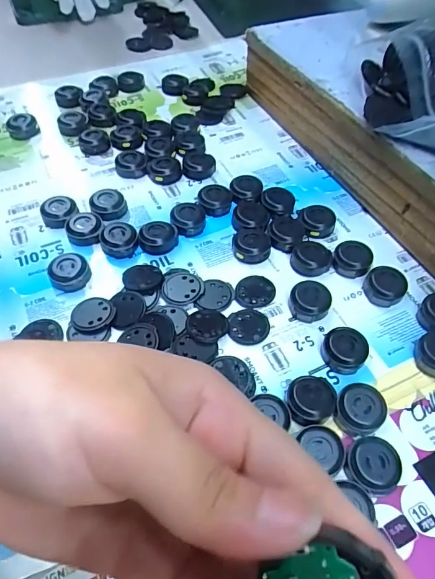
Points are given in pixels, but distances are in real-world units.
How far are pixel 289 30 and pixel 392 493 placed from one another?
455mm

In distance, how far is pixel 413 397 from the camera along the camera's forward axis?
25.4cm

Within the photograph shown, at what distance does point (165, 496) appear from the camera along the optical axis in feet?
0.28

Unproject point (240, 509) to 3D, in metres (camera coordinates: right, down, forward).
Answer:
(0.005, 0.047, 0.086)

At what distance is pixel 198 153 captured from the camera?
0.40 metres

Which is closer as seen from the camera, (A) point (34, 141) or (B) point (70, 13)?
(A) point (34, 141)

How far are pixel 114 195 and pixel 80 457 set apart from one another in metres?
0.31

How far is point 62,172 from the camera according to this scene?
40.8cm

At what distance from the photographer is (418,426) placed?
0.797ft

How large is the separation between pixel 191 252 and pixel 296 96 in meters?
0.20

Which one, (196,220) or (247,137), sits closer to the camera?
(196,220)

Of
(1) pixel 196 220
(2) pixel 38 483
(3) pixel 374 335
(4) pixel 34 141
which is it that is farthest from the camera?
(4) pixel 34 141

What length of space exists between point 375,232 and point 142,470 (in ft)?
1.02

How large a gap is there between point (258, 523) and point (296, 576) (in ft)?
0.06

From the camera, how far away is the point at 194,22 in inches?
23.41

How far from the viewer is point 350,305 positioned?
301 mm

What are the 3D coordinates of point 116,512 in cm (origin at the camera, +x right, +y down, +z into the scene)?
(-2.8, 6.1, 11.0)

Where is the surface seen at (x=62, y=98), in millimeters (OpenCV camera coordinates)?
(-171, -211, 468)

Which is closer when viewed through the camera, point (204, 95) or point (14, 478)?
point (14, 478)

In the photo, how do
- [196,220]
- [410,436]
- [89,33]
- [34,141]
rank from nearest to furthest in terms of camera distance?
[410,436] → [196,220] → [34,141] → [89,33]

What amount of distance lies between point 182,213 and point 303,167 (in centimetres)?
13.8

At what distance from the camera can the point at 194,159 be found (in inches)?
15.21

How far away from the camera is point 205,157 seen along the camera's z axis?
15.50 inches
